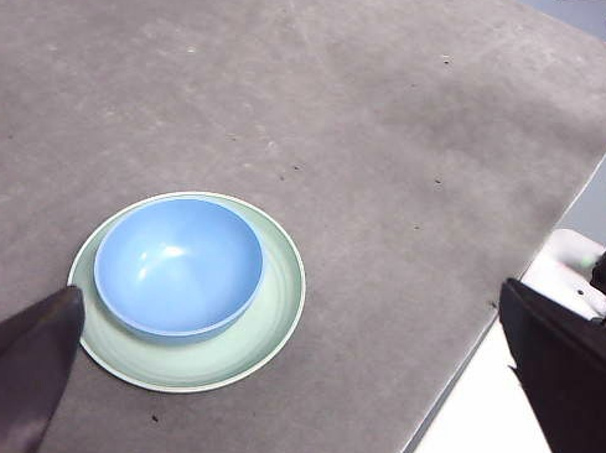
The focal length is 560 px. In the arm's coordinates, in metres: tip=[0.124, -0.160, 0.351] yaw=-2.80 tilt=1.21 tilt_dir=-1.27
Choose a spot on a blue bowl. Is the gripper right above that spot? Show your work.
Blue bowl: at (180, 266)
Going straight down, the gripper lands: below the picture
Gap right in the picture ≈ -0.074 m
Gap up in the picture ≈ 0.255 m
Picture right, in the arm's axes = (cos(yaw), sin(yaw)) = (cos(-2.80), sin(-2.80)) = (-0.942, -0.335)
Picture up, in the arm's axes = (-sin(yaw), cos(yaw)) = (0.335, -0.942)
Move = gap right × picture right + gap up × picture up = -0.074 × (-0.942, -0.335) + 0.255 × (0.335, -0.942) = (0.155, -0.215) m
Goal = tip + move = (0.124, -0.160) + (0.155, -0.215) = (0.279, -0.375) m
Distance to move = √(0.155² + (-0.215)²) = 0.265 m
Lined up (within 0.02 m)? 0.265 ≥ 0.02, so no
